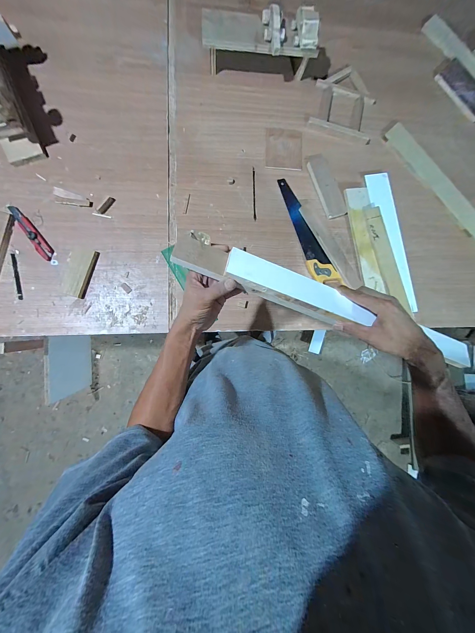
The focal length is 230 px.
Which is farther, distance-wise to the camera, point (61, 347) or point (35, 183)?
point (61, 347)

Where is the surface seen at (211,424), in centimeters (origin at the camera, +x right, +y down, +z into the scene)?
(-2.7, 11.4, 24.5)

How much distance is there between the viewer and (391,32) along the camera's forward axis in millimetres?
807

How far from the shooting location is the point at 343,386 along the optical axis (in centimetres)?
147.0

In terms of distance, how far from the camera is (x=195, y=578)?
14.2 cm

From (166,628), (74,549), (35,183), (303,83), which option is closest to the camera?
(166,628)

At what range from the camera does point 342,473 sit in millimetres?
201

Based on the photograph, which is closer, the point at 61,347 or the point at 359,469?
the point at 359,469

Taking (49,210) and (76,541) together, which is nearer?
(76,541)

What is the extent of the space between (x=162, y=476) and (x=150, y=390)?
0.654ft

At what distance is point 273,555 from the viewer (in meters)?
0.146

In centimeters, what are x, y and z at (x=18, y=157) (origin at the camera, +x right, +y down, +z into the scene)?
(-59.3, -43.0, 62.8)

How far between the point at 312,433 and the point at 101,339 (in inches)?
55.03

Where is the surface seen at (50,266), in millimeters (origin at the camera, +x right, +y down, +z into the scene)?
(-516, -139, 641)

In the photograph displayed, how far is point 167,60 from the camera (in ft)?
2.292

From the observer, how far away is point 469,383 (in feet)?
5.020

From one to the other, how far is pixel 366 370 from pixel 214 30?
171.1 cm

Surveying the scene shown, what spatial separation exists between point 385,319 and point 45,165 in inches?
36.20

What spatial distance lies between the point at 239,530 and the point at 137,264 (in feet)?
2.156

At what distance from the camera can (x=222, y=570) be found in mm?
143

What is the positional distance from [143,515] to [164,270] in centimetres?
58.9

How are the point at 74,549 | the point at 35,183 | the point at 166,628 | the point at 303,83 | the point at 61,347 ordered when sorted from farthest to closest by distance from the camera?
the point at 61,347 > the point at 303,83 > the point at 35,183 > the point at 74,549 > the point at 166,628

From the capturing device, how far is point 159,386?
39.3 cm
